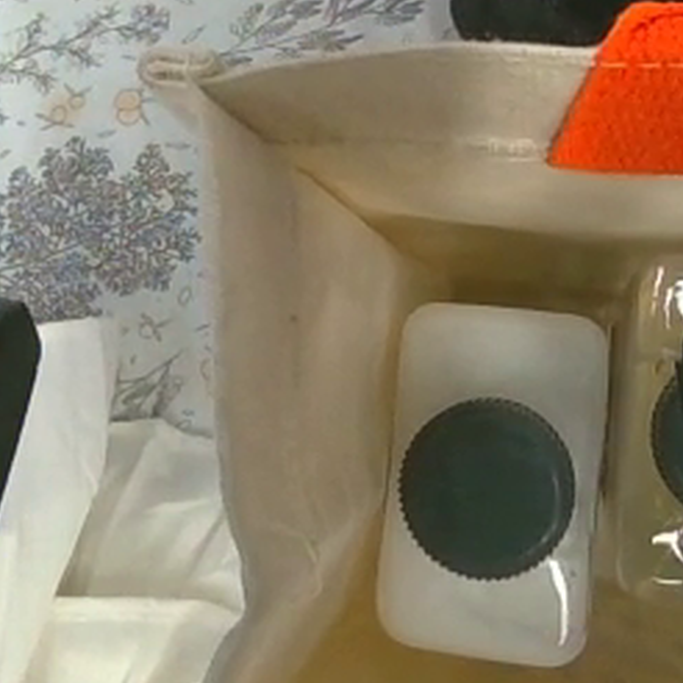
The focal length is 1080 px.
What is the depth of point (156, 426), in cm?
40.9
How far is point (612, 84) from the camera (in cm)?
14.7
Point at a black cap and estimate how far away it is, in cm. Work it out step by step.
Position in the image: (484, 470)
Edges: (487, 398), (487, 578)
Span in the image = 578 − 398 = 180 px
Actual span ≈ 3.5 cm
Distance from the camera = focal length × actual span ÷ span in the image = 1080 × 3.5 ÷ 180 = 21.0 cm
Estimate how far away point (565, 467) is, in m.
0.216
